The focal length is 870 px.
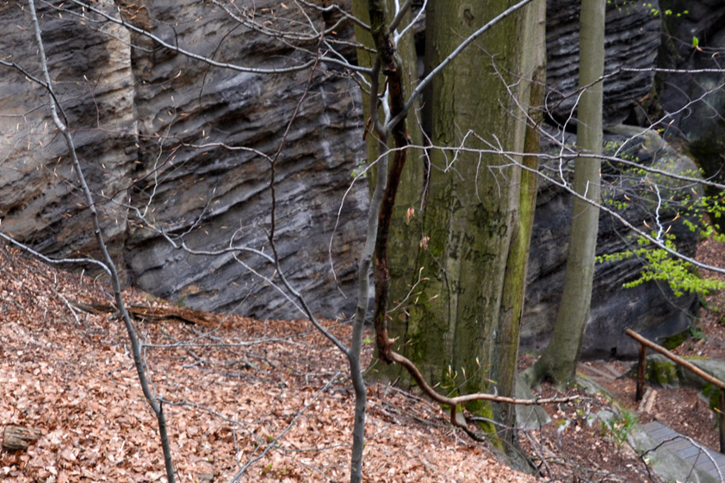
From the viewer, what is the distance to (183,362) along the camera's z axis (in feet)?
29.8

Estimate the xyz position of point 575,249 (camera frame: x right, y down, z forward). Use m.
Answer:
(2.62, 0.13, 11.42)

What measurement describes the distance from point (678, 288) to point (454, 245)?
7.93 m

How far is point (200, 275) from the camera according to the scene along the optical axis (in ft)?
40.1

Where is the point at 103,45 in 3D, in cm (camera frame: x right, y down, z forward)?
(-334, -250, 1106)

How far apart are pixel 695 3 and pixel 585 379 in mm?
8530

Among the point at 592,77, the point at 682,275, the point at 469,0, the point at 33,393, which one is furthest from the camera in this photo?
the point at 682,275

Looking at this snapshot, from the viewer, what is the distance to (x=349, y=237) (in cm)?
1375

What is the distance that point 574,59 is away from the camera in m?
14.6

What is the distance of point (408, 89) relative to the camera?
8106 mm

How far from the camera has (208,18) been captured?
1176 cm

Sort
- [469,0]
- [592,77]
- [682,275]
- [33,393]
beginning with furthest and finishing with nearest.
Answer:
[682,275] → [592,77] → [469,0] → [33,393]

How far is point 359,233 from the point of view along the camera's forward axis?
13939 mm

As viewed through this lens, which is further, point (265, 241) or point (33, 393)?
point (265, 241)

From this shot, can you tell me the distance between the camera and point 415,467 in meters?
7.20

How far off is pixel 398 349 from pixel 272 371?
4.60ft

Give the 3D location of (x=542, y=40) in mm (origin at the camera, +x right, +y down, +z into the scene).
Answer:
(1633, -1853, 8643)

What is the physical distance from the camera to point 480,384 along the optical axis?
8.69 metres

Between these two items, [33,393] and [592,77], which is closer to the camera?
[33,393]

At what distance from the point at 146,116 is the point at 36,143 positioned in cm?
160

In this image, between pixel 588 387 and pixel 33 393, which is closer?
pixel 33 393

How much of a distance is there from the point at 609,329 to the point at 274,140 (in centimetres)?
714

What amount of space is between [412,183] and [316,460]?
3088 millimetres
